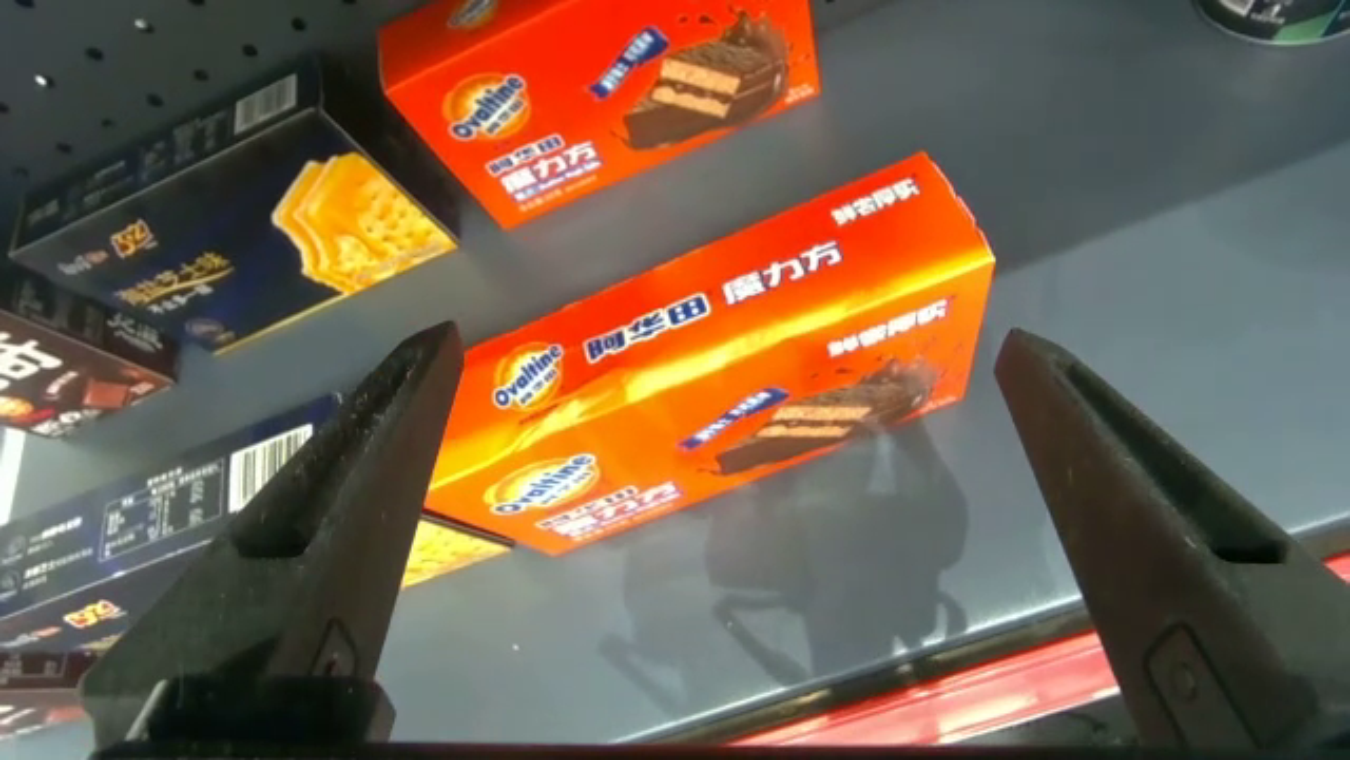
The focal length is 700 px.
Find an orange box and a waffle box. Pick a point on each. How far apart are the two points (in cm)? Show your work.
Orange box: pixel (555, 93), depth ≈ 30.2 cm
Waffle box: pixel (237, 222), depth ≈ 31.4 cm
Offset in the image plane ≈ 15.8 cm
Depth offset = 31.4 − 30.2 = 1.2 cm
Total distance = √(offset in the image plane² + depth offset²) = √(15.8² + 1.2²) = 15.8 cm
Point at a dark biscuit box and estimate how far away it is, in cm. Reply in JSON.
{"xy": [87, 359], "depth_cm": 35.4}
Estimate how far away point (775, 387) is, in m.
0.209
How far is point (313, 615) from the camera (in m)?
0.074
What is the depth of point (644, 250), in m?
0.333
